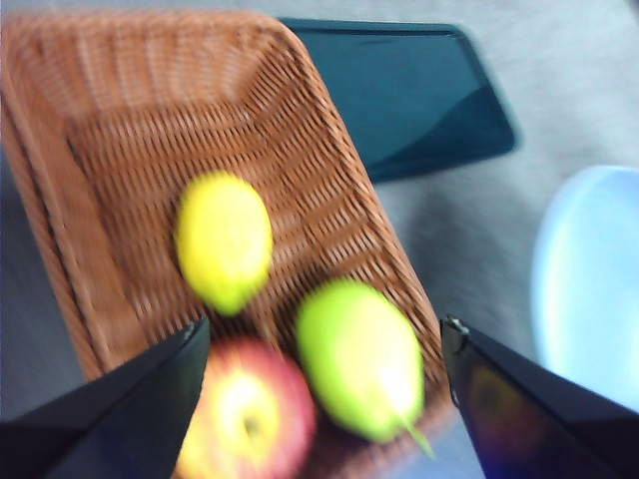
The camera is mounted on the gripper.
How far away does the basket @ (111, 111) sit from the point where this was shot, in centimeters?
30.2 cm
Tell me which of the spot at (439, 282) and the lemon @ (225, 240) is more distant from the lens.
the spot at (439, 282)
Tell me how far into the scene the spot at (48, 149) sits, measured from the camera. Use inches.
9.4 in
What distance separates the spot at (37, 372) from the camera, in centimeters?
24.8 cm
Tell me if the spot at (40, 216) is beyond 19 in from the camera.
no
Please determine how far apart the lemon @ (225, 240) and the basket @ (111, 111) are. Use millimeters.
131 mm
